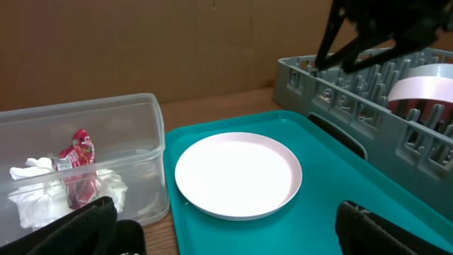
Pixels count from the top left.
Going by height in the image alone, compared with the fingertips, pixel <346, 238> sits lower.
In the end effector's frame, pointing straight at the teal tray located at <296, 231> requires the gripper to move down.
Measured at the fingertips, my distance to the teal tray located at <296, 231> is 218 mm.
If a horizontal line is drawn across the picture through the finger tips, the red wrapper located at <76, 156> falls above it.
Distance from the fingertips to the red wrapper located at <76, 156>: 322 mm.
